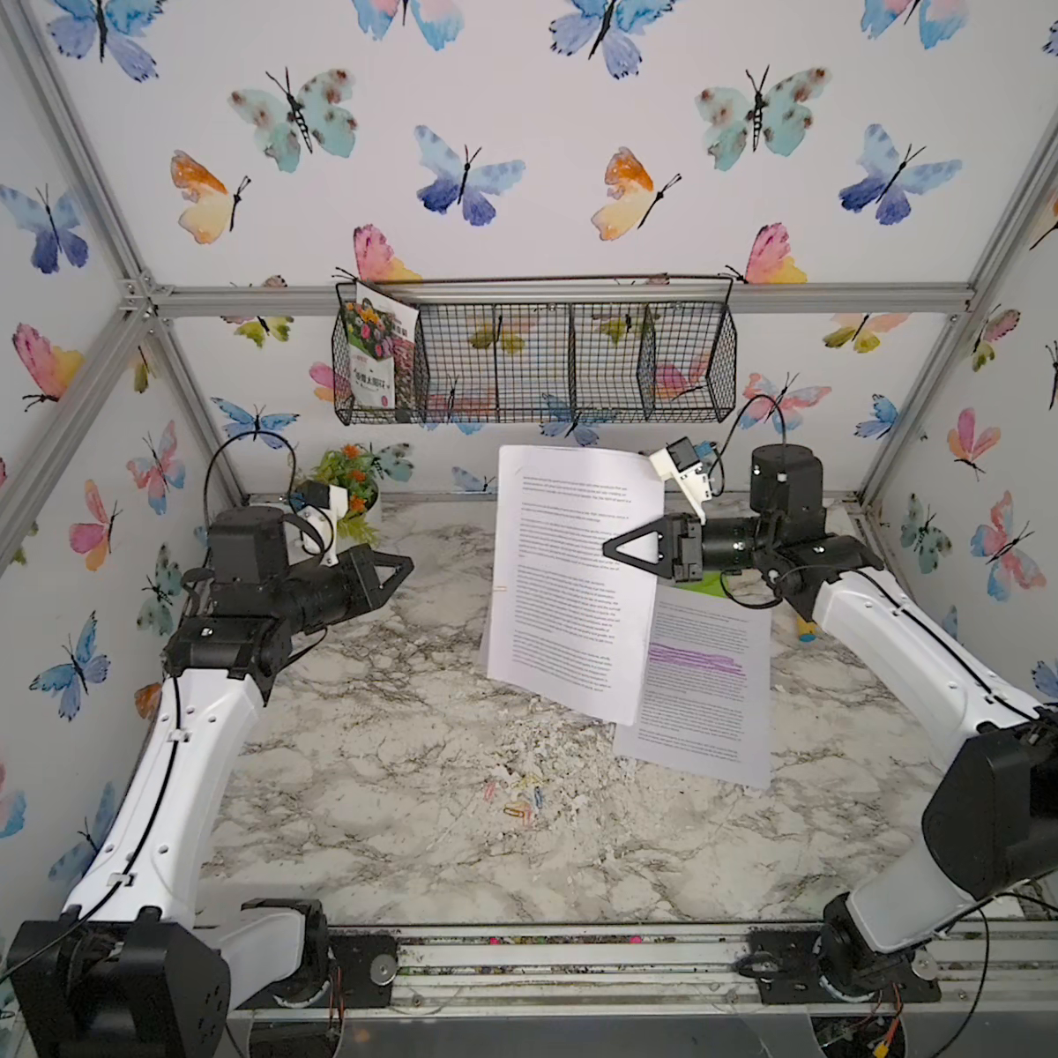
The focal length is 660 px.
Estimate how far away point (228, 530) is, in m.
0.558
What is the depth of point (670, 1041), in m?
0.720
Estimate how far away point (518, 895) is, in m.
0.811
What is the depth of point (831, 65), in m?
0.762
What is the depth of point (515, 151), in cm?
82.9
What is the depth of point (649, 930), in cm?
78.5
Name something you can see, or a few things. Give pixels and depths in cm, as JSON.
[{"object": "colourful seed packet booklet", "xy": [381, 330], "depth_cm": 88.8}, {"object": "aluminium front rail", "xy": [1039, 961], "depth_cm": 76.6}, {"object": "black wire basket", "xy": [613, 347], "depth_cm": 100.7}]
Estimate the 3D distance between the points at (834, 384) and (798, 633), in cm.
40.8
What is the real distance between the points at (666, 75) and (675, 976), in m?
1.033
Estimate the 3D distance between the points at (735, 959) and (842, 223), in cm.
93.8
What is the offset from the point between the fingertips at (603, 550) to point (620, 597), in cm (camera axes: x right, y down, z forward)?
1.9, 5.1, 0.2
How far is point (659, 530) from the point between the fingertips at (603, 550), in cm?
6.7
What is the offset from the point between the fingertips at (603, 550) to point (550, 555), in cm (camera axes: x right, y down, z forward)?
-5.6, 0.5, 5.2
